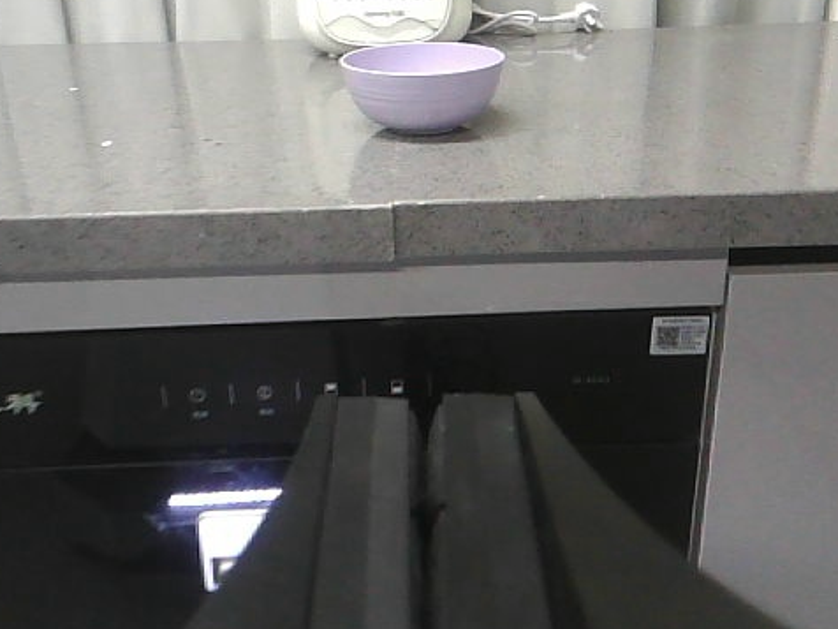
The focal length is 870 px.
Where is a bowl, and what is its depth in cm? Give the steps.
Pixel: (430, 87)
Edges: (347, 88), (497, 88)
Size in pixels = 497 - 347 = 150 px
Physical size: about 11.8 cm
Distance = focal length * physical size / size in pixels = 870 * 11.8 / 150 = 68.4 cm
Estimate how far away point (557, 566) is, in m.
0.08
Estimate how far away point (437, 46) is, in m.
0.77
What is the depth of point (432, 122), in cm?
68.1
